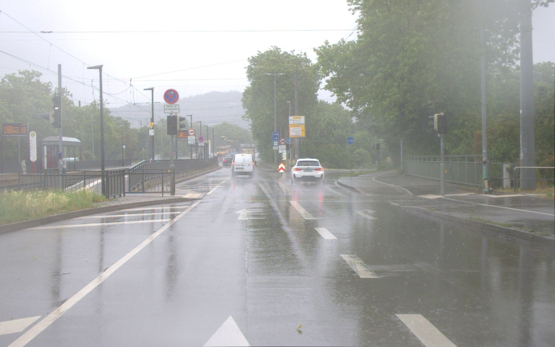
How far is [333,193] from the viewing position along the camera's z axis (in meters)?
53.7

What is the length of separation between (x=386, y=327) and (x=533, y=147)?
86.0ft

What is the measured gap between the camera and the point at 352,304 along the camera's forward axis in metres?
10.3

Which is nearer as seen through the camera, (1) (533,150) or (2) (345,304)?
(2) (345,304)

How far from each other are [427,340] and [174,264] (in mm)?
30037

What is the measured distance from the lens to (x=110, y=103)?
114 ft

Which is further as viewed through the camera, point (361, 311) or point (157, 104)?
point (157, 104)

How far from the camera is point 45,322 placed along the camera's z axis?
9.30m

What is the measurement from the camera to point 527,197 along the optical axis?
31.6 metres

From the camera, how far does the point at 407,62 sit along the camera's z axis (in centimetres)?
6814

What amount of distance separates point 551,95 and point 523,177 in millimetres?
3740

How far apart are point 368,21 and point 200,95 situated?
108 ft

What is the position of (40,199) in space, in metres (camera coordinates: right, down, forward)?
(-6.13, 0.76, 25.84)

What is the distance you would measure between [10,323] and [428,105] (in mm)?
57477

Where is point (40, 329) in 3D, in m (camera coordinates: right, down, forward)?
(-2.11, 1.43, 8.91)

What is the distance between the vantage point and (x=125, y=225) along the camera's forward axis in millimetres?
21947

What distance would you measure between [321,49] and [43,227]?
48.2 metres

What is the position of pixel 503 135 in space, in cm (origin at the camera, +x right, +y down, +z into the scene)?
(897, -136, 3891)

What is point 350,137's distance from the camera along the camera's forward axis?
246 ft

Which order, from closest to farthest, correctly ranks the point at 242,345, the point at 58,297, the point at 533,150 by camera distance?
the point at 242,345 → the point at 58,297 → the point at 533,150

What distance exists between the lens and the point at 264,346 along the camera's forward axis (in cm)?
824

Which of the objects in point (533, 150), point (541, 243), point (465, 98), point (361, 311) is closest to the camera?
point (361, 311)

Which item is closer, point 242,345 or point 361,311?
point 242,345
